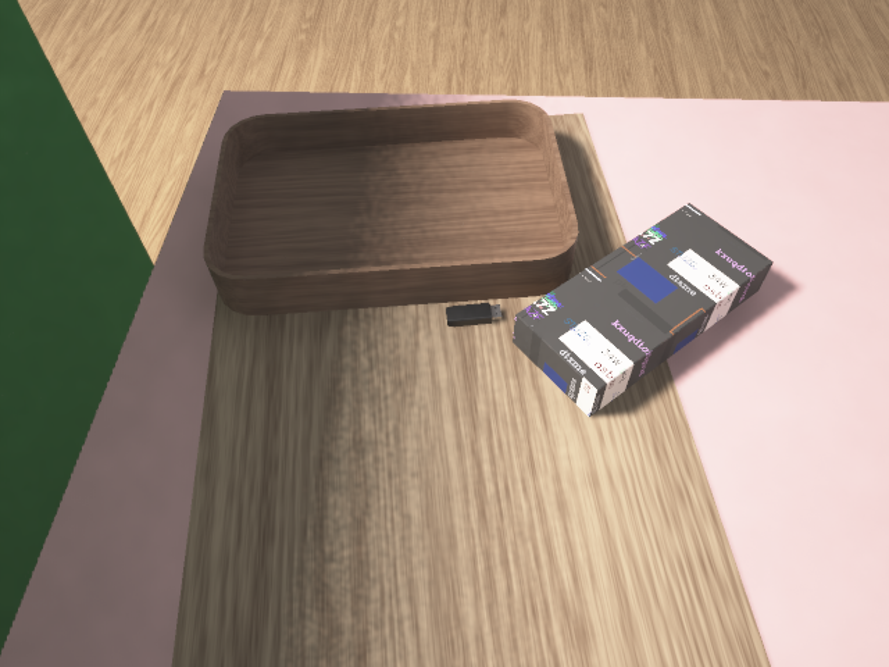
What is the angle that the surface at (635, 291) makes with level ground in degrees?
0
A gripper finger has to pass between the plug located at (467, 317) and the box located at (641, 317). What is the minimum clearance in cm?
2.4
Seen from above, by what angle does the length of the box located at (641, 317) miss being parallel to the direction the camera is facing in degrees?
54
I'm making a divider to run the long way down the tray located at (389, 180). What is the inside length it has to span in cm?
32.0
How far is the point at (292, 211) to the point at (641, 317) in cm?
35.5
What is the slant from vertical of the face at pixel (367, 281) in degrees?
0
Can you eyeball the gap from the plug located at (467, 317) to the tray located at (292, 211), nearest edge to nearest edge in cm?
1.0
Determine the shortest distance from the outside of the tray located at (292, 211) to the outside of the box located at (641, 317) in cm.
2.0
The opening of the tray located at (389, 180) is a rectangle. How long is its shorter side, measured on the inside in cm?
21.5
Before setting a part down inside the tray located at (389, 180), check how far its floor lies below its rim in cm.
4.5
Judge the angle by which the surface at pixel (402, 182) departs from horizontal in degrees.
0
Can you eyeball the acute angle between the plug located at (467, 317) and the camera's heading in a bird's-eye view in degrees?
86
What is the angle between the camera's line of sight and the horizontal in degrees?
54
